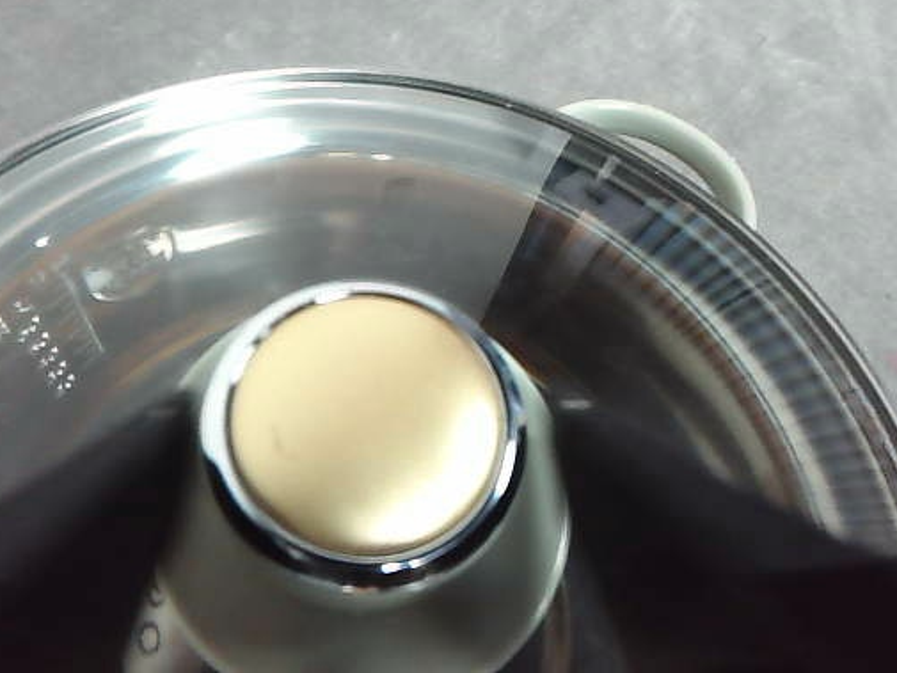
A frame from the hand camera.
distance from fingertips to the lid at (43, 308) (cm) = 10.3
